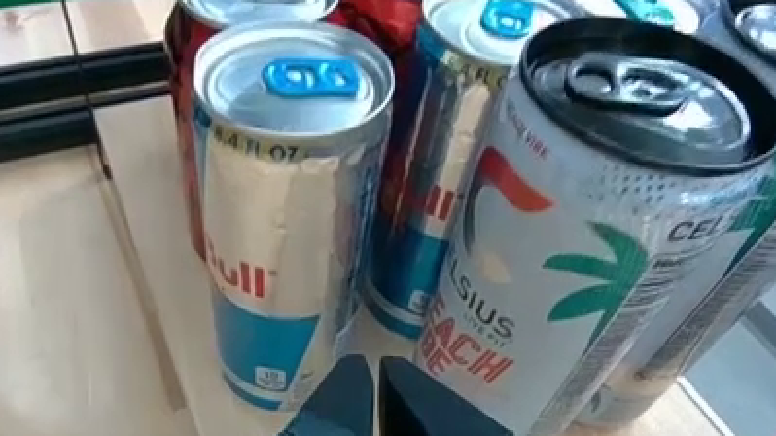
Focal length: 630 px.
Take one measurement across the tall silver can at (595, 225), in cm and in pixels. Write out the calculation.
Actual size ~ 5.1 cm
Endpoints: (483, 146), (676, 282)
Apparent size = sqrt((676 - 483)**2 + (282 - 146)**2) = 236 px
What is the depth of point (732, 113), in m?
0.129
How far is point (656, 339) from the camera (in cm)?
20.2
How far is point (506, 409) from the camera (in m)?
0.181
